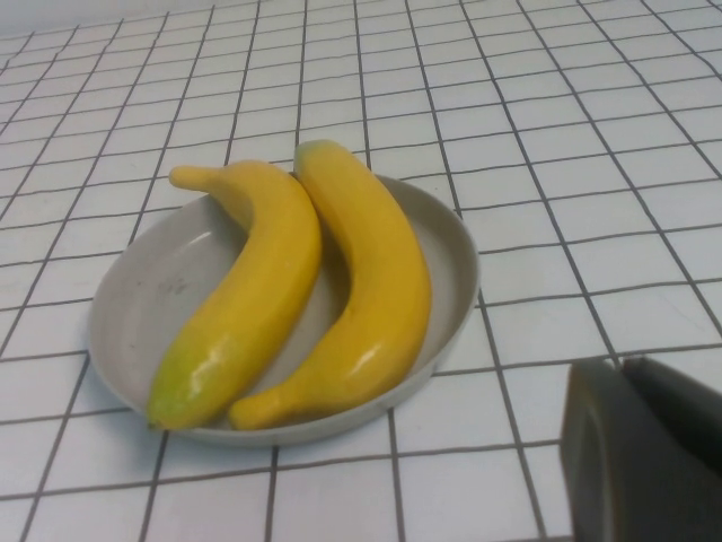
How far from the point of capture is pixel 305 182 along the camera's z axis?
0.385m

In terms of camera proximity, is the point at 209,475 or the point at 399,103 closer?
the point at 209,475

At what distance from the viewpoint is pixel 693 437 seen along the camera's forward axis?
76 mm

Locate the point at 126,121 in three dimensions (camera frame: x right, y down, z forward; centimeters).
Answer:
(-19.1, -13.5, 56.7)

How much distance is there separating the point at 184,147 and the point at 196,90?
0.335 ft

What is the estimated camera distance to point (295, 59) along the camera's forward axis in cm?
62.8

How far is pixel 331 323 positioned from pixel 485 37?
1.259 ft

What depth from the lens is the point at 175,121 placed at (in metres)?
0.556

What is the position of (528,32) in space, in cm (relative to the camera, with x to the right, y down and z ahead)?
(15.1, -22.6, 61.5)

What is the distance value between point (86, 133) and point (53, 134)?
0.095 feet

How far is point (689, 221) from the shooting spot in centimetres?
38.4

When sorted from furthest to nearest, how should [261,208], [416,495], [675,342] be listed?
[261,208]
[675,342]
[416,495]

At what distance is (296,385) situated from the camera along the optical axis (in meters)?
0.286

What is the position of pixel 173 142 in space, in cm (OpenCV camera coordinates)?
(-14.2, -11.0, 52.7)

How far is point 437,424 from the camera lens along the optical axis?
0.296m

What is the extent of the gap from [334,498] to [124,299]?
167 mm

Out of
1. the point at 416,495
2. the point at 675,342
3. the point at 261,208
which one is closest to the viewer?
the point at 416,495

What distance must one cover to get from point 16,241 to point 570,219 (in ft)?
1.139

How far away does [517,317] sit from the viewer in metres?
0.340

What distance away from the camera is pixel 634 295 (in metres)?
0.343

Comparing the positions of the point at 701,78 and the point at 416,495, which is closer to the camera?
the point at 416,495

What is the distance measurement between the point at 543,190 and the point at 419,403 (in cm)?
18.4
